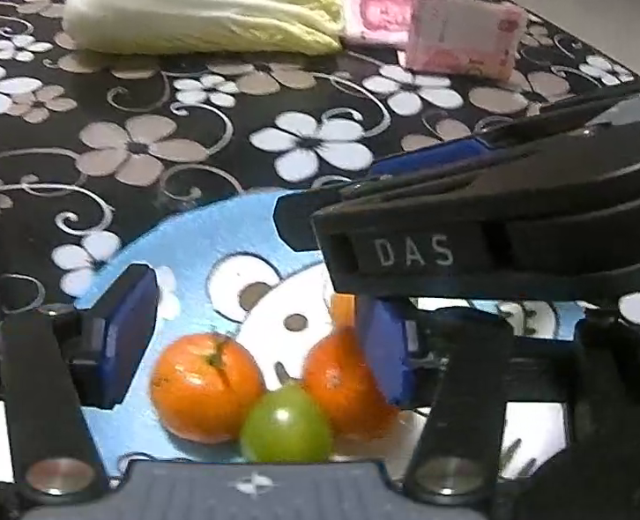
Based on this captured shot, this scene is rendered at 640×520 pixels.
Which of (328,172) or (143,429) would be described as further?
(328,172)

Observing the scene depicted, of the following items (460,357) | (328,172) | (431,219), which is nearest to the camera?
(460,357)

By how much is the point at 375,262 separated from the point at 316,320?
146mm

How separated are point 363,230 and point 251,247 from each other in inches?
6.20

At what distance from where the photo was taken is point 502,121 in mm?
442

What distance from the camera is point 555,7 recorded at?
2.08 meters

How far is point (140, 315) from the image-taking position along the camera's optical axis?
0.423 ft

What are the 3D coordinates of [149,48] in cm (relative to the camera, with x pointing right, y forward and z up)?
(-11.9, 43.0, 14.6)

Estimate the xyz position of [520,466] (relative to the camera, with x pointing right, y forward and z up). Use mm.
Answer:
(76, 233, -80)

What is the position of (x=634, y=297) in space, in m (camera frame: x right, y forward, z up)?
(0.166, 0.323, -0.026)

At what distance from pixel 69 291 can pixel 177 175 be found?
10.0 cm

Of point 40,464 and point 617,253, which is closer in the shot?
point 40,464

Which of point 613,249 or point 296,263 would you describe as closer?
point 613,249

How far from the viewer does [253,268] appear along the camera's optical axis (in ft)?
0.94

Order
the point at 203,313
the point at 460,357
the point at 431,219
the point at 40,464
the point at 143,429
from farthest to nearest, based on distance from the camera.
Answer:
1. the point at 203,313
2. the point at 143,429
3. the point at 431,219
4. the point at 460,357
5. the point at 40,464

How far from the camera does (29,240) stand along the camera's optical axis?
29.6 centimetres

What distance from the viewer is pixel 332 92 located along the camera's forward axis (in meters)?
0.44

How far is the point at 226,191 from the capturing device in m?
0.34

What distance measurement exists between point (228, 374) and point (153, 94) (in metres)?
0.25

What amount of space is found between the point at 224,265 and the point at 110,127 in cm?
14.8

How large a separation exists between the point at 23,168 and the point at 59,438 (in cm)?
30.3

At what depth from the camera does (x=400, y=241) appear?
0.13 metres

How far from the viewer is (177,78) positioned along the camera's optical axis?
0.43 m
